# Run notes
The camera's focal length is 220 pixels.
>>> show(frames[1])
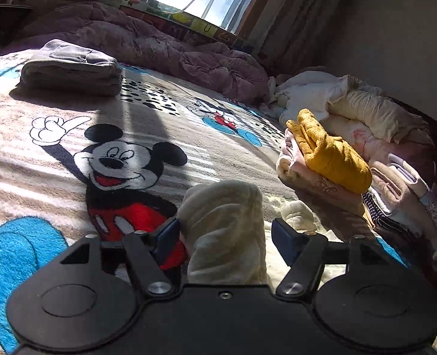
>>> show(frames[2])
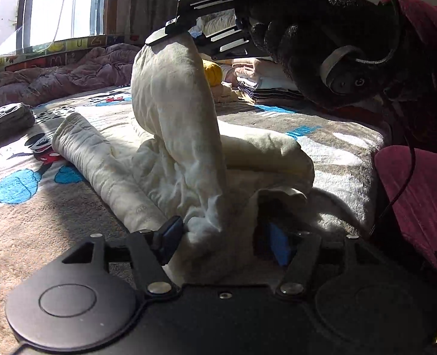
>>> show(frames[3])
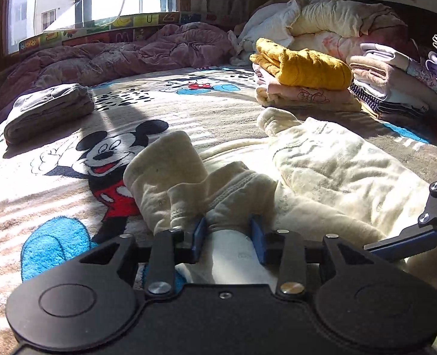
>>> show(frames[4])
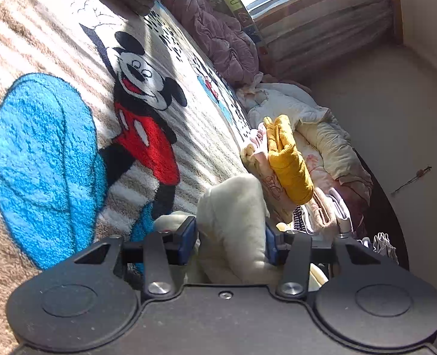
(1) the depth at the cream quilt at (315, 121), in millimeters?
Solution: 1007 mm
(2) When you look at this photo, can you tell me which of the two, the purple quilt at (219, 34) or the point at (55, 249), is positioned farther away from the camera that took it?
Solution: The purple quilt at (219, 34)
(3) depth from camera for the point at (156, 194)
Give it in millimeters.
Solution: 171 mm
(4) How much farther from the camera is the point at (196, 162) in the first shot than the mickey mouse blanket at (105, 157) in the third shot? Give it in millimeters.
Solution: 74 mm
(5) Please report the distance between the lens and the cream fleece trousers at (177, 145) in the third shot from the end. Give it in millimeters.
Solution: 154 mm
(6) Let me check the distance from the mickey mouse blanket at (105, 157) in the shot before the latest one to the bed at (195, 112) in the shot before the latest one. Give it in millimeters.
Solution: 196 mm
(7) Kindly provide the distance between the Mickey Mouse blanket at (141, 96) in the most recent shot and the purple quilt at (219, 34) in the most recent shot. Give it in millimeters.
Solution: 1269 mm
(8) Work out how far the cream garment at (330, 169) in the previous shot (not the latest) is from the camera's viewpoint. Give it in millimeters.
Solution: 162 mm
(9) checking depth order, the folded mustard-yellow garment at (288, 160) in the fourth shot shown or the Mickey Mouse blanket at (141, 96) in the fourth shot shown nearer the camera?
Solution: The Mickey Mouse blanket
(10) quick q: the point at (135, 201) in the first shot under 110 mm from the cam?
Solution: No
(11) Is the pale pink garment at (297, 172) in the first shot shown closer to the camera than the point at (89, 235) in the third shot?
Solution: No
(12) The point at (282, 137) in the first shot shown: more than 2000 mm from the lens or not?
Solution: No
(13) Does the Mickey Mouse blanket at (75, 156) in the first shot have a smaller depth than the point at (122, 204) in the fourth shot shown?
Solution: No
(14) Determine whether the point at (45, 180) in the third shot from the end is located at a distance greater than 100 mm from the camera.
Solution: Yes
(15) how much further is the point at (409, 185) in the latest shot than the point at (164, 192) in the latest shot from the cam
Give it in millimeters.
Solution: 938 mm
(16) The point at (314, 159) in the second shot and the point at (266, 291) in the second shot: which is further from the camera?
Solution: The point at (314, 159) in the second shot
